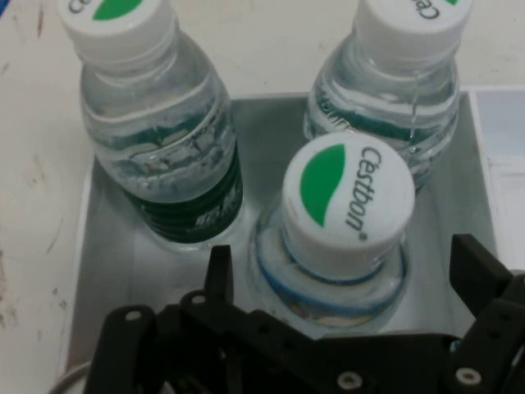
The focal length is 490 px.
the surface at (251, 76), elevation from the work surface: 0.0 cm.
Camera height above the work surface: 29.6 cm.
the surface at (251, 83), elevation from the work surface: 0.0 cm.
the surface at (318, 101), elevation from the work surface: 13.8 cm.
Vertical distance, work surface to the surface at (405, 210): 19.0 cm.
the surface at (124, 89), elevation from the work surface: 16.1 cm.
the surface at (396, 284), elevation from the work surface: 14.5 cm.
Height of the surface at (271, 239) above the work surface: 15.7 cm.
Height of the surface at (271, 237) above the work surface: 15.7 cm.
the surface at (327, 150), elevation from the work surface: 19.1 cm.
